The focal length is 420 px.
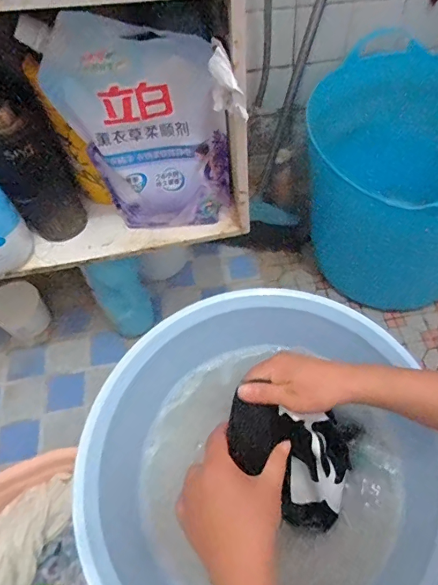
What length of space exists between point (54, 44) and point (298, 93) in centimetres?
59.4

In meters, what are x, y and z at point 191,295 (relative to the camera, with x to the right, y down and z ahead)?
(-0.057, 0.006, 0.986)

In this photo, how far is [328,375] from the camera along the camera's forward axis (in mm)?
402

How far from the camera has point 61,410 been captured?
808 mm

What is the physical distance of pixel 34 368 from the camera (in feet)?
2.932

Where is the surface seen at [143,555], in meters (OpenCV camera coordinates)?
(-0.075, 0.275, 0.463)

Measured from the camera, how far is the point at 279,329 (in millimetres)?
590

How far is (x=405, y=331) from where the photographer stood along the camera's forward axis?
0.869 m

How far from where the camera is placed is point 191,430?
1.897ft

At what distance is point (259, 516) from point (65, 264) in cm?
38.6

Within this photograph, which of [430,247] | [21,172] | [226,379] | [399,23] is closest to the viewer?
[21,172]

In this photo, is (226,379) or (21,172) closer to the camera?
(21,172)

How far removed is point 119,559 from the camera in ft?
1.398

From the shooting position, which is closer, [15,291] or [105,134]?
[105,134]

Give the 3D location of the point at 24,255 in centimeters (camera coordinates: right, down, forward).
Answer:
(-24.1, -4.8, 56.4)

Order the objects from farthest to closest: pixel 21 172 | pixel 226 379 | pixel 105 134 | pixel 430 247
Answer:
pixel 430 247
pixel 226 379
pixel 21 172
pixel 105 134

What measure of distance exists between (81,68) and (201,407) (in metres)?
0.428

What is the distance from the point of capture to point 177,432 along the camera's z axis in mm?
569

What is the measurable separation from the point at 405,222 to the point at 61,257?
2.425 feet

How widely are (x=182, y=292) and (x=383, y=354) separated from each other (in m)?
0.556

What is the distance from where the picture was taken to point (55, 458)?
68.1 centimetres

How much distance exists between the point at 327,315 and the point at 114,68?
372mm

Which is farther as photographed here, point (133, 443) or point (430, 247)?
point (430, 247)
